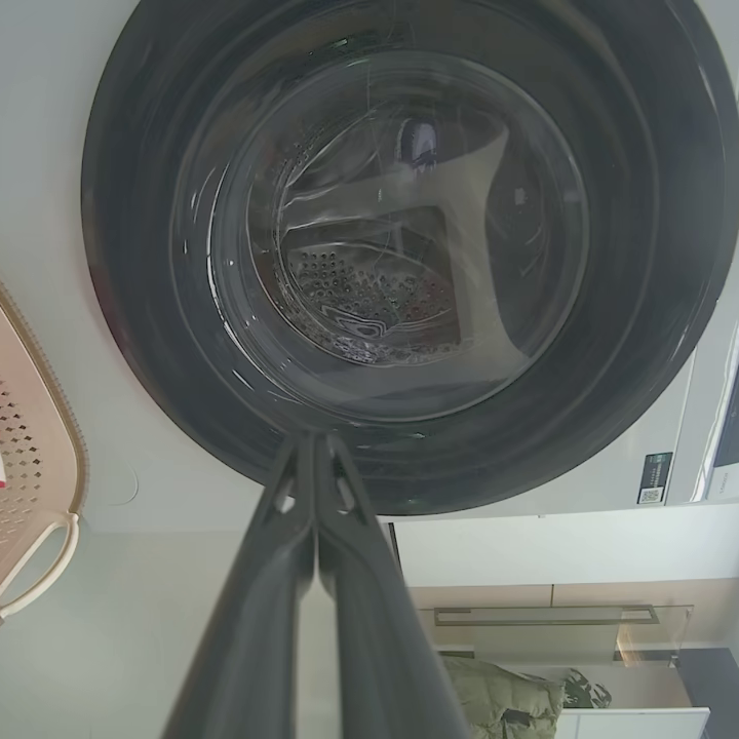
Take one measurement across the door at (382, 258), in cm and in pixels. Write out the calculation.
Actual size ≈ 44.7 cm
Opposite edges: (87, 258), (731, 258)
Size in pixels = 731 − 87 = 644 px
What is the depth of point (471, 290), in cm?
42.3
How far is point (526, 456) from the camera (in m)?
0.408
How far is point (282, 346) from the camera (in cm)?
45.6
